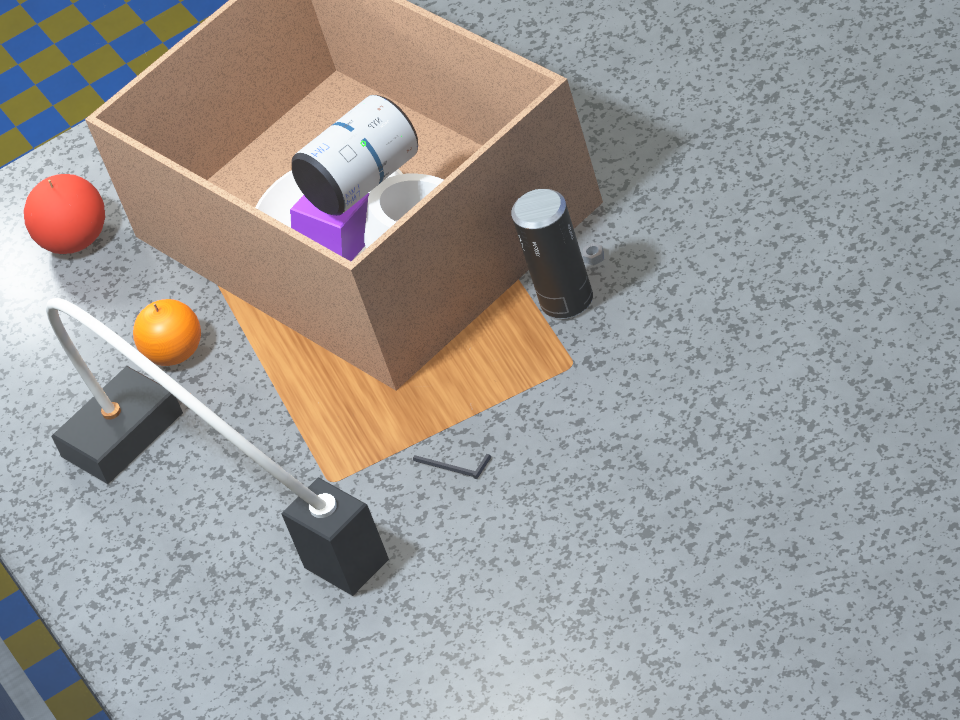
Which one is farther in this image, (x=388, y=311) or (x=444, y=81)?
(x=444, y=81)

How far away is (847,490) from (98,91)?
6.332ft

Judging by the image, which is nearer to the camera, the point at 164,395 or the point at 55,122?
the point at 164,395

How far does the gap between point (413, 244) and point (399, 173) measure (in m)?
0.23

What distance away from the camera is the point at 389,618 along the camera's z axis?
10.080 feet

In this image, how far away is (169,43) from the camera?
473.7cm

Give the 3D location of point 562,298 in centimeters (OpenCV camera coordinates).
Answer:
(8.0, -5.9, 325.5)

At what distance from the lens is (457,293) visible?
3.27 m

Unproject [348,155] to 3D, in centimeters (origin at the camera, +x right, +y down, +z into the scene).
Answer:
(-12.7, -19.8, 326.0)

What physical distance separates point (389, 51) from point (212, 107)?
194mm

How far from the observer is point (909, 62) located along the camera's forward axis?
3.42m

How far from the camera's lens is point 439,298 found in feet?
10.69

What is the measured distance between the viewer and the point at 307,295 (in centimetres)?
327.0

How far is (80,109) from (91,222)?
1.24 m

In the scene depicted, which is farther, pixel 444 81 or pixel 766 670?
pixel 444 81

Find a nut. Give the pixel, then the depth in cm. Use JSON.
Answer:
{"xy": [592, 250], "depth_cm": 333.1}

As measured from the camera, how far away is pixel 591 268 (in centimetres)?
332.0

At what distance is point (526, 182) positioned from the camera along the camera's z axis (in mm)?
3280
